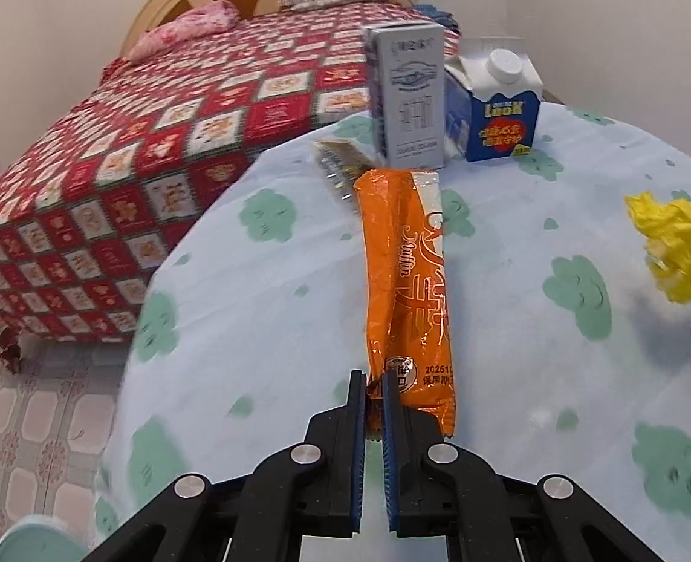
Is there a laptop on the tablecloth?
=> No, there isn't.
what depth is the point at 338,168 at
Tell me briefly.
=> Maybe 30.0 cm.
Quick one: depth of the table at 263,352? Tell me briefly.
=> 20.5 cm, roughly.
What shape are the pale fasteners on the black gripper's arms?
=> They are round, like flat discs.
Camera distance of the spot at 130,478? Tell me briefly.
=> It's roughly 15.9 cm from the lens.
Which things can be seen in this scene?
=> Gripper, wrapped snack, cartons, yellow crumpled item, tablecloth, bed, tiled floor.
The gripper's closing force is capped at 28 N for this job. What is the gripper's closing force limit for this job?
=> The closing force limit is 28 N.
